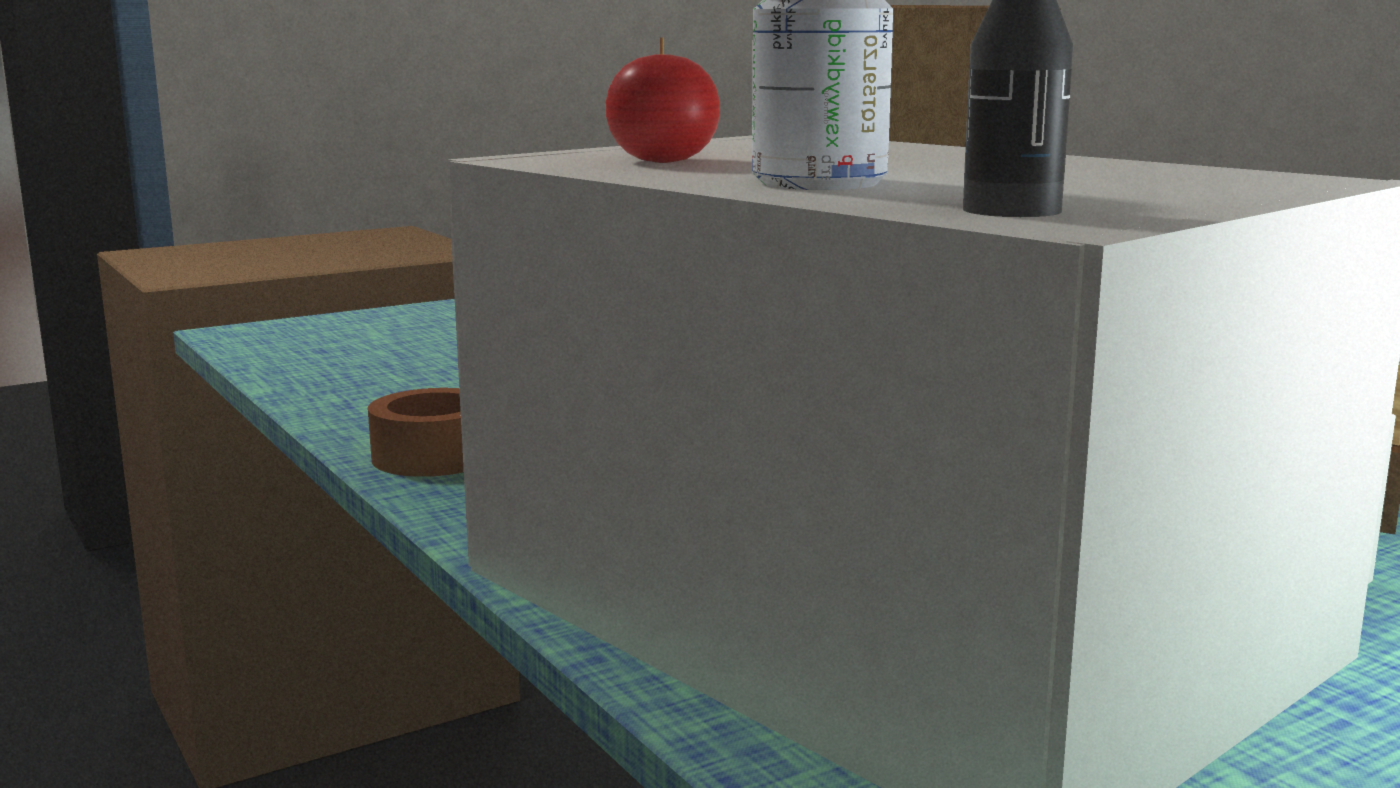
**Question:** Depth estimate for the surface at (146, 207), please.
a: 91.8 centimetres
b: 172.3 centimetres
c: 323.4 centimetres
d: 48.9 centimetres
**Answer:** c

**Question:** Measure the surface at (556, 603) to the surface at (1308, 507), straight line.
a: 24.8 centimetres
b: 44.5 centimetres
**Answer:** b

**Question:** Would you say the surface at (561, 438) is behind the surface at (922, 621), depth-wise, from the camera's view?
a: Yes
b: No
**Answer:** a

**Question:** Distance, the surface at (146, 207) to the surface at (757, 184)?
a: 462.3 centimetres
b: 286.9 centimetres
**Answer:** b

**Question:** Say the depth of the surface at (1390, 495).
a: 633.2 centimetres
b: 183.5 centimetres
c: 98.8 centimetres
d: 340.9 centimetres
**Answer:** c

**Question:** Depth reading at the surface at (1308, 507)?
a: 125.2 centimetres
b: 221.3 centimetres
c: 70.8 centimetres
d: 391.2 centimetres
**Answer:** c

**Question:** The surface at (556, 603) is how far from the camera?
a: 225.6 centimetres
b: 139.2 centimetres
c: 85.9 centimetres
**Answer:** c

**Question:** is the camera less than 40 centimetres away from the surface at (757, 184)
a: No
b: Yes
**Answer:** a

